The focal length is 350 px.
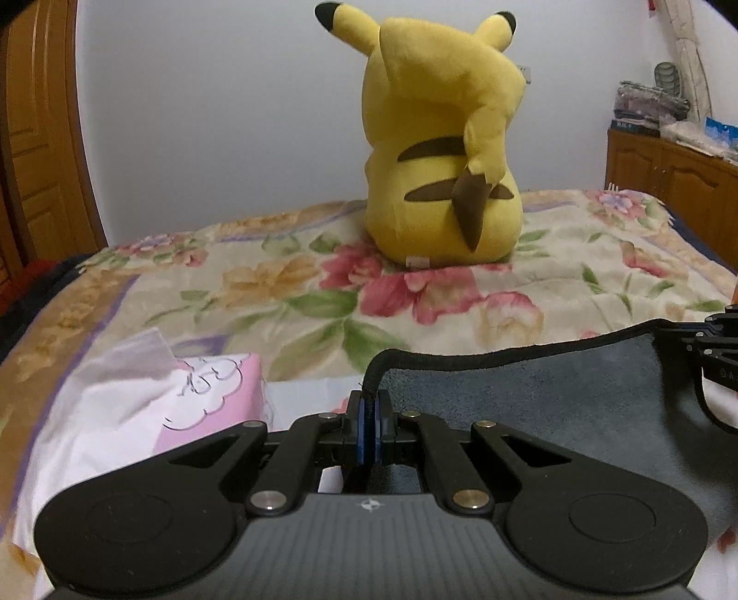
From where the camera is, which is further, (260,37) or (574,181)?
(574,181)

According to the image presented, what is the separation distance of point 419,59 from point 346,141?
3.428ft

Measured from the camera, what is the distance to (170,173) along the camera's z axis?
121.3 centimetres

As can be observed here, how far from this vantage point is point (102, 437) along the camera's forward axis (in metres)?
0.12

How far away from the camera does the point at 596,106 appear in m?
1.20

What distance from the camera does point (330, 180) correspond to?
1.34 meters

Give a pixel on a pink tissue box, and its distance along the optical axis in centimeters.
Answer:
[203,393], 16.8 centimeters

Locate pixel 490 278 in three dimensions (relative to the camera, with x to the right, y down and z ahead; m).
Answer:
(0.150, -0.053, 0.423)

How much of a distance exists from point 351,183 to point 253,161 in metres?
0.43

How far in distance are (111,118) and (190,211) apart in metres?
0.65

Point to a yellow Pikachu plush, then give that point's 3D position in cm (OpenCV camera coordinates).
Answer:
(443, 153), at (9.0, -21.2, 39.6)

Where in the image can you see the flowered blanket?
[277, 286]

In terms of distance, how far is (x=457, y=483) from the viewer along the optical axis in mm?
64

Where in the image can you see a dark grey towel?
(544, 397)

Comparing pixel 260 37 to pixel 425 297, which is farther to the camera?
pixel 260 37

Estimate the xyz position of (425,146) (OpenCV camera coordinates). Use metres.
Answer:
(0.068, -0.226, 0.403)

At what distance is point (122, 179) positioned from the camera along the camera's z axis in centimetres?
117.0

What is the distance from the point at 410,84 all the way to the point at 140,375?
1.320 ft

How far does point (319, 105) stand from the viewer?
45.82 inches

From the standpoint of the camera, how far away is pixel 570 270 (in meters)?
0.44

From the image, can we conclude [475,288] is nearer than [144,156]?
Yes
